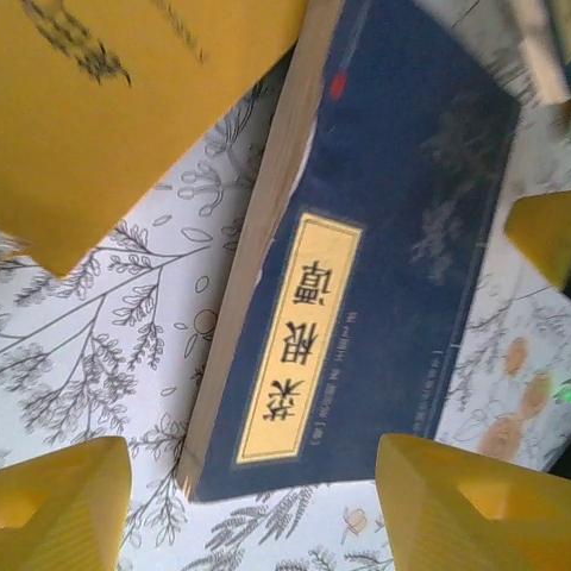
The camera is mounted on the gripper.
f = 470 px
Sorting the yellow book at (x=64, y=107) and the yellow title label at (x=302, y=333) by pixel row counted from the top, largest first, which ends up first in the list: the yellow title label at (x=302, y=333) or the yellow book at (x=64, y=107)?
The yellow title label
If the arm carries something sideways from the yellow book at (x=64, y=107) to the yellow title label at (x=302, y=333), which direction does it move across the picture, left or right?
Right
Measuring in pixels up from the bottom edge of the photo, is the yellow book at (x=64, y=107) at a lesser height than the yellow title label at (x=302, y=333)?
No
